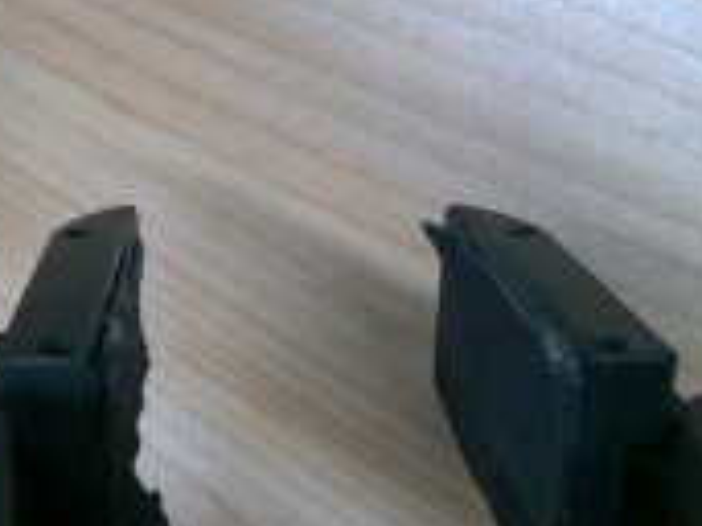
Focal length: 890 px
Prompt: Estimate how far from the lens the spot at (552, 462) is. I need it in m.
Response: Measured from the camera, the spot at (552, 462) is 0.076 meters away.

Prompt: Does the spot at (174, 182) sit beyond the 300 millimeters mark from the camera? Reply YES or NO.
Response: NO

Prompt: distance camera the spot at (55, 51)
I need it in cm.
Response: The spot at (55, 51) sits 12.9 centimeters from the camera.

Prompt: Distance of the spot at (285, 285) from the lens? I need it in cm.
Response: Along the camera's viewing axis, the spot at (285, 285) is 12.7 centimeters out.

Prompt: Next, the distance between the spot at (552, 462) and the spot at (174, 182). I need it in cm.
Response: The 3D distance between the spot at (552, 462) and the spot at (174, 182) comes to 7.2 centimeters.

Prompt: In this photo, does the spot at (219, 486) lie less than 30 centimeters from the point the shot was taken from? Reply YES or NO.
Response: YES

